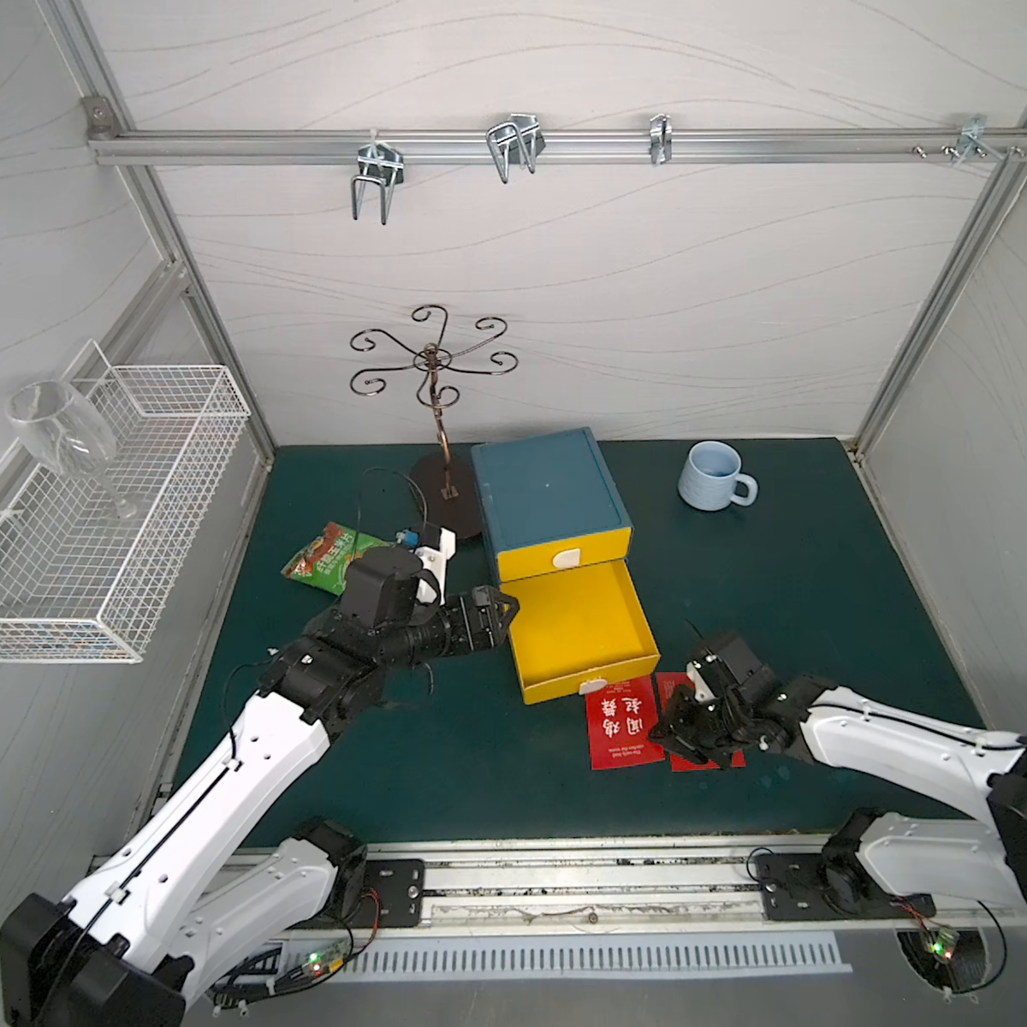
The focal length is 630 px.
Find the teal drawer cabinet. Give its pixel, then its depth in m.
(554, 488), 0.879 m
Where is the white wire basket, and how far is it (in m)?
(50, 565), 0.672 m
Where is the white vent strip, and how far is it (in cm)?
(348, 955), 68.8 cm
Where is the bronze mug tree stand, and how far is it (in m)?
(436, 481), 1.081 m
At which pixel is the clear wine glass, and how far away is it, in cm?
(78, 442), 63.1 cm
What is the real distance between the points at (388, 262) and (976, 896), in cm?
103.9
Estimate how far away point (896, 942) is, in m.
0.724
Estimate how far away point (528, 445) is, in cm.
92.8
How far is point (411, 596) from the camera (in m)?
0.585
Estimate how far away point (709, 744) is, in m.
0.754
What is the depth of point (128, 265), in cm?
85.4
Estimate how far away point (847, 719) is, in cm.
58.2
